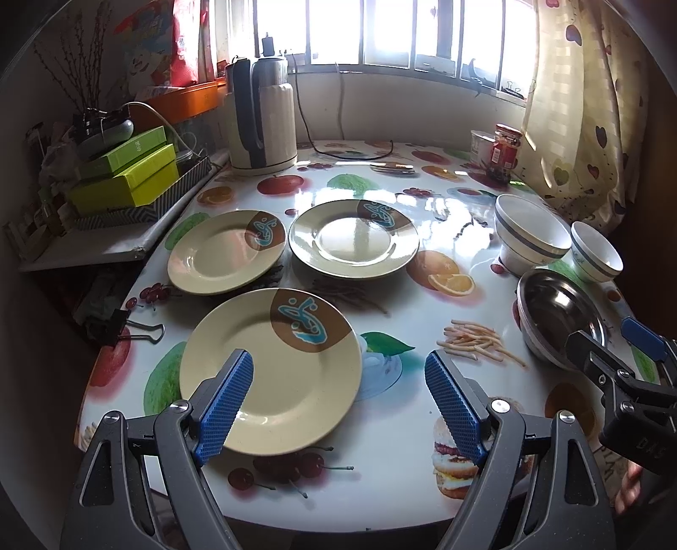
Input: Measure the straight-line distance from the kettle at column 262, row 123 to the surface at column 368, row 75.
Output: Best guess: 0.368 m.
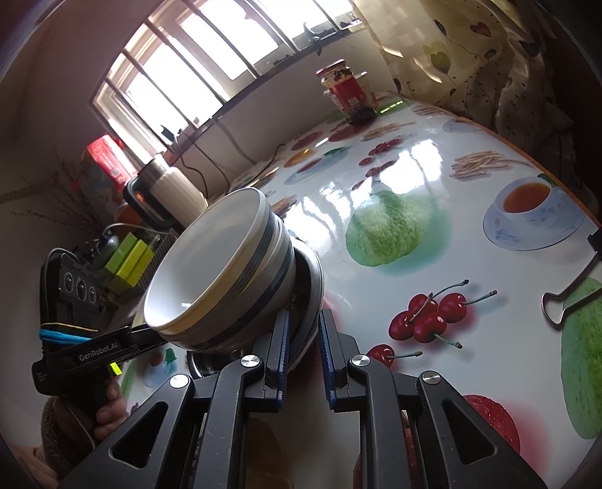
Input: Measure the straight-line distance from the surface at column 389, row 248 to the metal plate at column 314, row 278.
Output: Best guess: 0.073 m.
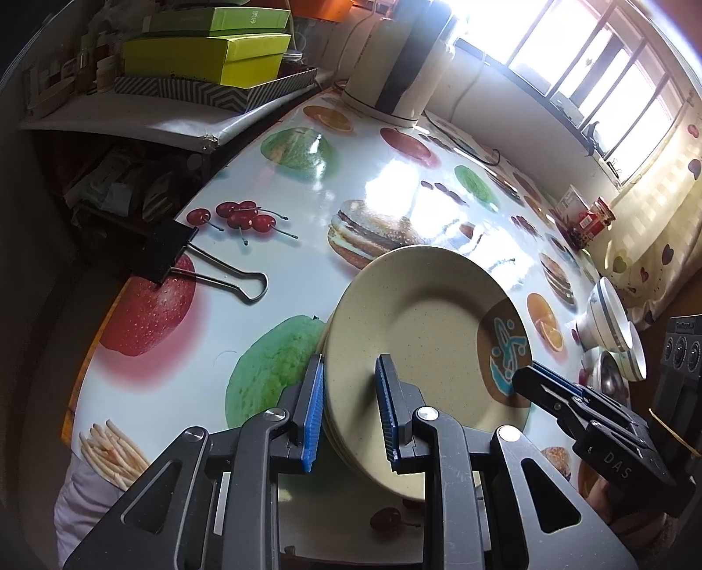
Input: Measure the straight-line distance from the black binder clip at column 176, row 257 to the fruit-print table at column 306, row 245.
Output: Best guess: 0.095 m.
